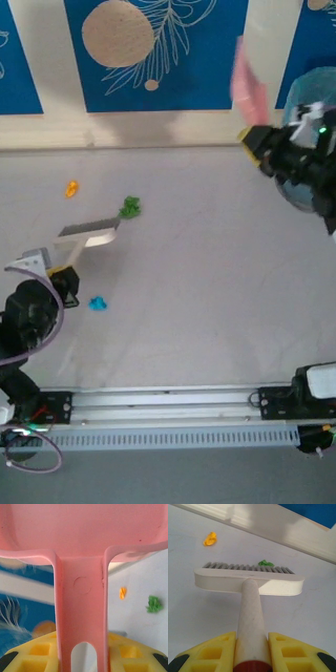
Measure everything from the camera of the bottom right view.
The brush @ column 249, row 582 and the orange scrap @ column 210, row 539 sit about 31.1 centimetres from each other.
The orange scrap @ column 210, row 539 has a depth from the camera of 41.3 centimetres.
In this photo, of the brush @ column 249, row 582 and the spot at column 183, row 649, the one closer to the camera is the brush @ column 249, row 582.
